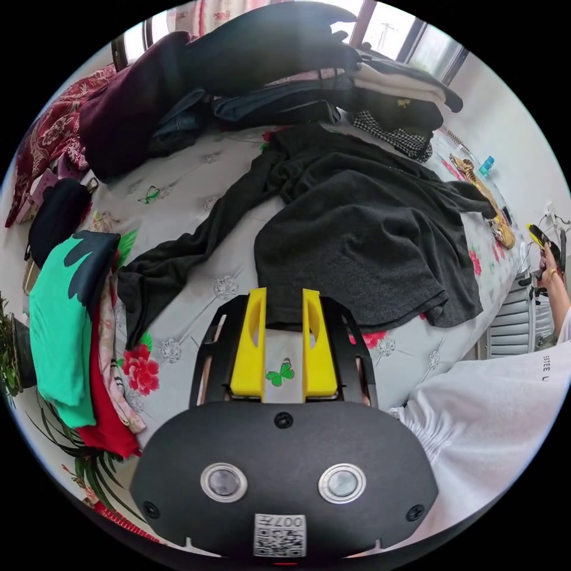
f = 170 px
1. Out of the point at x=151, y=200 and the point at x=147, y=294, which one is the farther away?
point at x=151, y=200
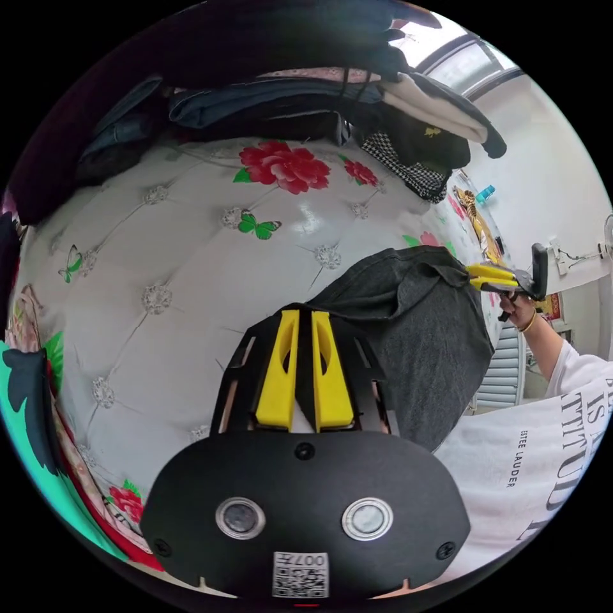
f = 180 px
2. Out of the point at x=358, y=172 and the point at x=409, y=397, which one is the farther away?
point at x=358, y=172
